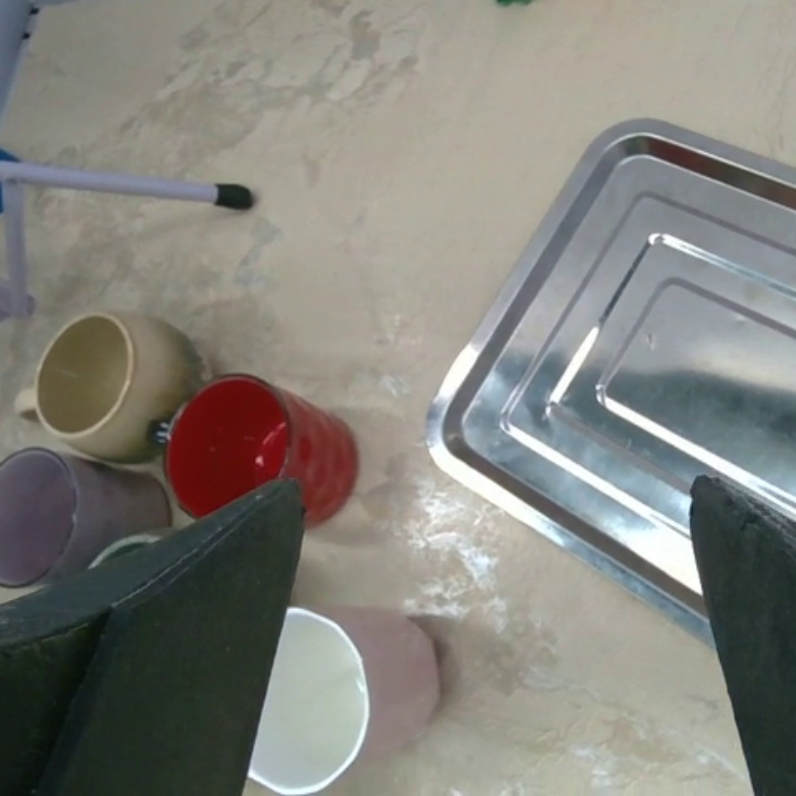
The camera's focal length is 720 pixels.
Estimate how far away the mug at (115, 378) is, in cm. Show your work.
True size: about 9.6 cm
Opposite edges: (73, 448), (153, 318)
Apparent size = sqrt((153 - 73)^2 + (448 - 318)^2) = 153 px
Depth = focal length * true size / apparent size = 720 * 9.6 / 153 = 45.2 cm
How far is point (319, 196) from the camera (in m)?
0.544
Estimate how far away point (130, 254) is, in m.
0.596
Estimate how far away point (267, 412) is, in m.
0.468
